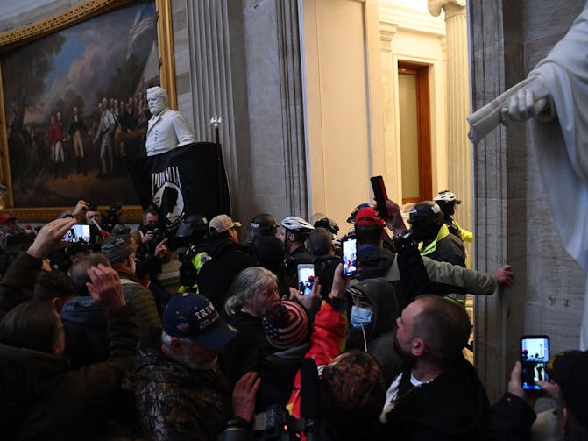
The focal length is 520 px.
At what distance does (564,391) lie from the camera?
1068 millimetres

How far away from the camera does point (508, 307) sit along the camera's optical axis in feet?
10.6

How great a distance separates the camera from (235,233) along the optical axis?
3999mm

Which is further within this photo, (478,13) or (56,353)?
(478,13)

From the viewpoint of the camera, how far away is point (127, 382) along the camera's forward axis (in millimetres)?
1912

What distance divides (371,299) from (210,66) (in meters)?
4.84

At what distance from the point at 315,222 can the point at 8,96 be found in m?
8.83

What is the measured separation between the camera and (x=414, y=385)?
159 centimetres

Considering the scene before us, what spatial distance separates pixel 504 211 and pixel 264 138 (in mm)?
3386

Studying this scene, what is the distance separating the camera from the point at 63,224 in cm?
230

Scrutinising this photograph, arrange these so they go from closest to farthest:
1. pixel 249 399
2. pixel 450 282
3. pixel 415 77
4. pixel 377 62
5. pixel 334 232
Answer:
pixel 249 399 < pixel 450 282 < pixel 334 232 < pixel 377 62 < pixel 415 77

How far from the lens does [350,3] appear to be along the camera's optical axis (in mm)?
6086

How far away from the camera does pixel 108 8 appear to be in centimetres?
843

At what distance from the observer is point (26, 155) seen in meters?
10.7

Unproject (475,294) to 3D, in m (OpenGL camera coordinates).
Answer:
(1.10, -0.45, -3.18)

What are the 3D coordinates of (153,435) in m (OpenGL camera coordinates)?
(-0.43, -0.65, -1.58)

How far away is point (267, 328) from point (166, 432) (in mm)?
495

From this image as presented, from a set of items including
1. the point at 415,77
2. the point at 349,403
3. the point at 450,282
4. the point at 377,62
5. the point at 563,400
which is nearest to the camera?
the point at 563,400

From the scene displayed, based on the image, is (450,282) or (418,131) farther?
(418,131)

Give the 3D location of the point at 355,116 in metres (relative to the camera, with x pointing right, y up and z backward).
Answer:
(0.73, 1.24, -6.21)

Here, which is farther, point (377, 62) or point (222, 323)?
point (377, 62)

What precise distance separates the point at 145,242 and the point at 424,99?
244 inches

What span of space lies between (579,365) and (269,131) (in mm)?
5131
